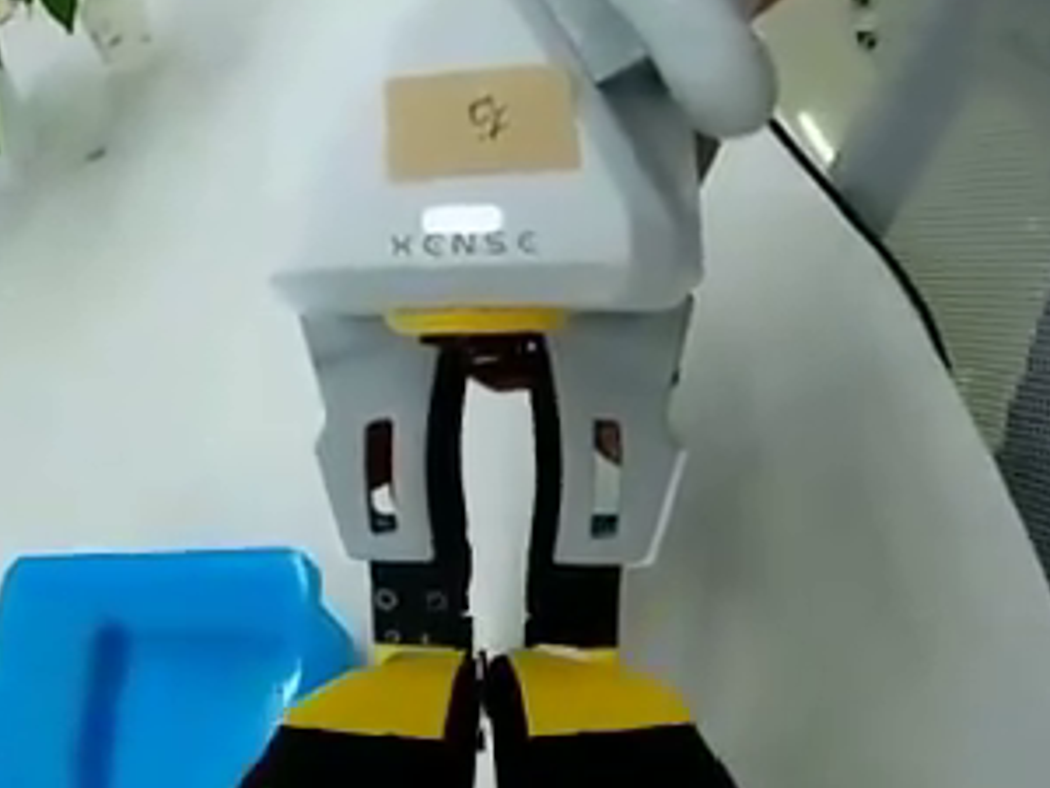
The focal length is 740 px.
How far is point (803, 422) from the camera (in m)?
0.261
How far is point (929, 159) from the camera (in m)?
0.312
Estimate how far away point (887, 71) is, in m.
0.316
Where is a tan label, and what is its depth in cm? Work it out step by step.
Position in the image: (460, 120)
Opposite edges: (387, 129), (572, 116)
Size in pixels = sqrt((572 - 387)^2 + (129 - 116)^2) = 185 px
True size ≈ 2.4 cm
Distance from the camera = focal length * true size / size in pixels = 740 * 2.4 / 185 = 9.6 cm
